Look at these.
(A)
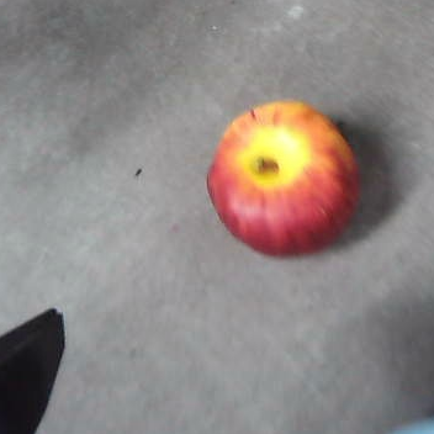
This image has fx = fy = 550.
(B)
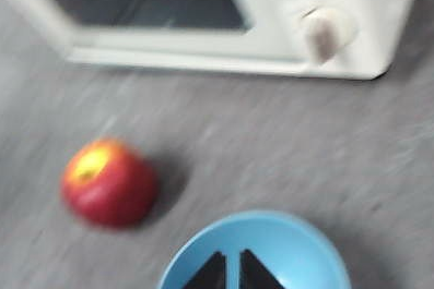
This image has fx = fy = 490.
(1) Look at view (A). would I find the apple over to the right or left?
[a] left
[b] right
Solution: b
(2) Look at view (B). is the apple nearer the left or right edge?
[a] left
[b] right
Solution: a
